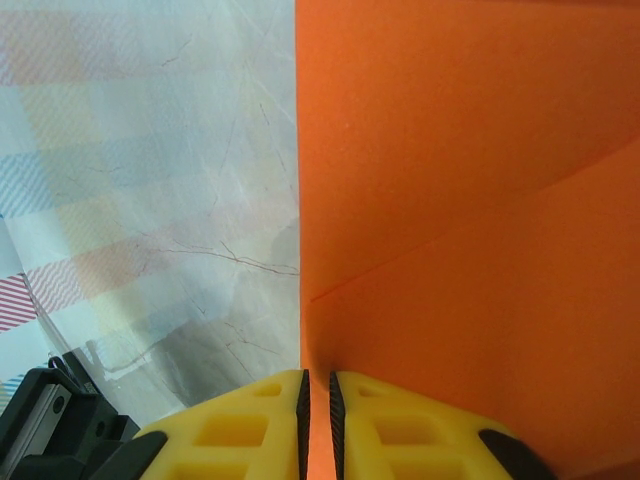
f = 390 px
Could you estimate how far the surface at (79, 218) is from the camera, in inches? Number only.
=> 8.7
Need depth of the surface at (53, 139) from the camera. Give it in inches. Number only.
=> 8.0
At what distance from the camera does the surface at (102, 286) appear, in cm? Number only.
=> 23.5
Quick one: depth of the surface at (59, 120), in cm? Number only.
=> 18.4
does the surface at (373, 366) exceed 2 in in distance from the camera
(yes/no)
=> yes
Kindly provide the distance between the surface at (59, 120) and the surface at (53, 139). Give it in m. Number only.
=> 0.026
